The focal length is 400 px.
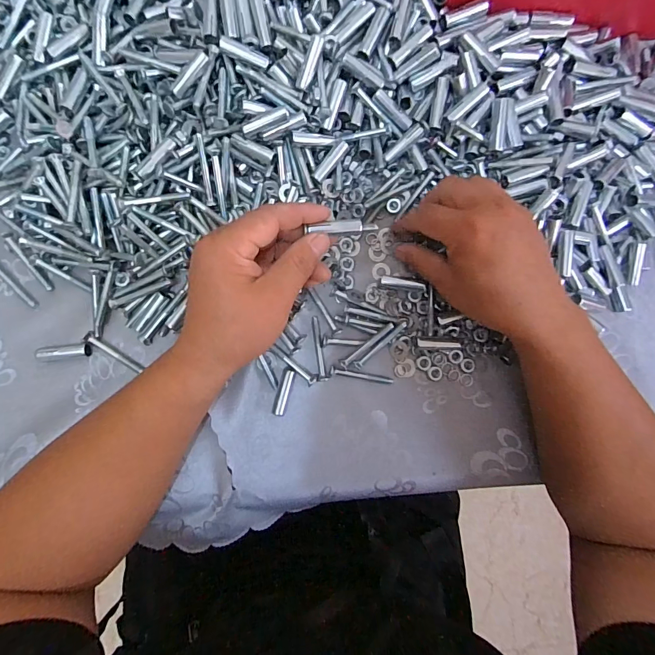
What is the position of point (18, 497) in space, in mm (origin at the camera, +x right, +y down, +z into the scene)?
(-201, 111, 258)

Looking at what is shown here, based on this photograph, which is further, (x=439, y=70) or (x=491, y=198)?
(x=439, y=70)

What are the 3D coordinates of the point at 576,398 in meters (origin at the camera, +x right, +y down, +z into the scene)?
(0.178, 0.051, 0.283)

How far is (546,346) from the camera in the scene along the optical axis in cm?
27.8

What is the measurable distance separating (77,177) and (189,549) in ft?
1.072

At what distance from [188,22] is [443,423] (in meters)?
0.401

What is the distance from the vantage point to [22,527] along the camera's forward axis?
0.820 feet

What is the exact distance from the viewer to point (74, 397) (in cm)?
32.6

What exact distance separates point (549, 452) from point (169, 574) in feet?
1.483

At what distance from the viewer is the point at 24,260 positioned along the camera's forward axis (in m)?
0.328

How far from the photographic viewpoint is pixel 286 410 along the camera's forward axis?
339 millimetres

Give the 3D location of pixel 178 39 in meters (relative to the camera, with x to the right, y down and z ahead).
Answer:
(-0.125, -0.241, 0.331)

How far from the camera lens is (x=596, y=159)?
1.145 ft

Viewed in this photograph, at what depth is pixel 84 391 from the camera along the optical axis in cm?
32.8

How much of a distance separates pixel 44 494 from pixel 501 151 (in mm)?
420

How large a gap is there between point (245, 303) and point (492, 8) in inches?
12.84

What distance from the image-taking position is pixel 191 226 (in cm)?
33.8

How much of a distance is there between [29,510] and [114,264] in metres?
0.188

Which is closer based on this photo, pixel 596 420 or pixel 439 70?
pixel 596 420

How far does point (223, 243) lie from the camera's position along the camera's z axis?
24.4 cm
